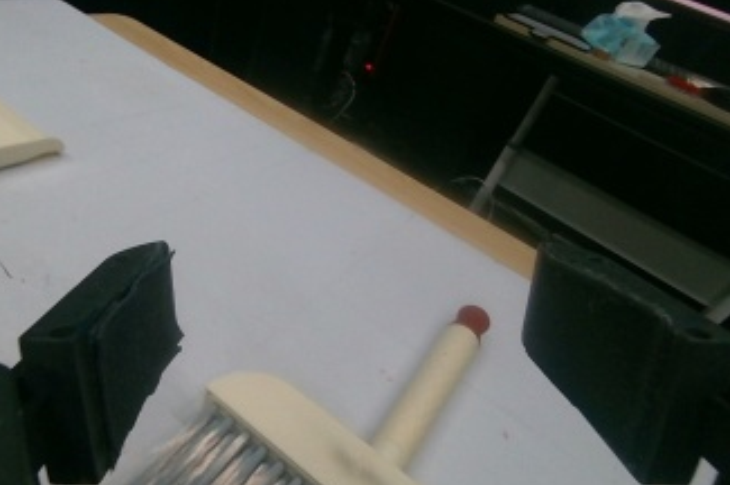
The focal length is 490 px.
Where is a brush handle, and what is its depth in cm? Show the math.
Location: (396, 441)
Opposite edges: (410, 383), (444, 404)
Apparent span = √((444 − 410)² + (404 − 383)²) = 40 px
Actual span ≈ 2.0 cm
Distance = focal length × actual span ÷ apparent span = 490 × 2.0 ÷ 40 = 24.5 cm
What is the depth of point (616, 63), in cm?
107.2
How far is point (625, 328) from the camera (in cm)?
7.3
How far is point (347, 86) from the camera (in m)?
1.934
